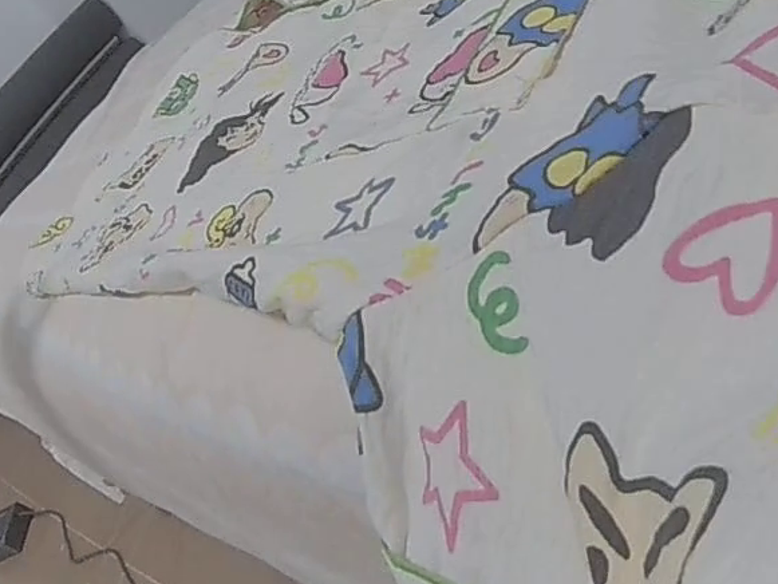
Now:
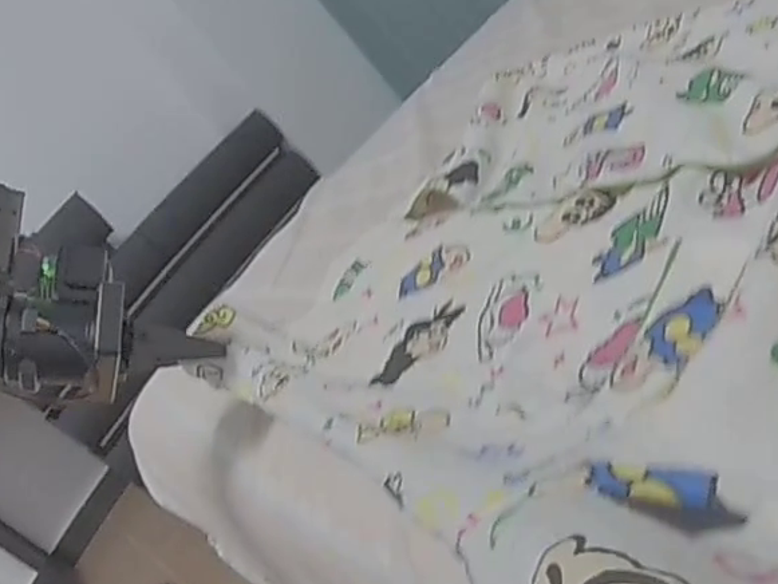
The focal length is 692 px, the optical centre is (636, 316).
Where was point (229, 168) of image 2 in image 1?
[64, 59]
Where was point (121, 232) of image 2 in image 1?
out of view
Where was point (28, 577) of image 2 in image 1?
out of view
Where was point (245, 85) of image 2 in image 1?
out of view
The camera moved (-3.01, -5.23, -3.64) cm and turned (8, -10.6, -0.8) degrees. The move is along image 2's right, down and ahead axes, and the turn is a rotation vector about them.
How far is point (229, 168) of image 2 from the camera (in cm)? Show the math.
Match in image 1: (64, 59)
Lens distortion: too large to triangulate
Depth ≈ 208.6 cm
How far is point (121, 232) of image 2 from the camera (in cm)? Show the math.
Match in image 1: out of view, so can't triangulate
Depth ≈ 188.2 cm
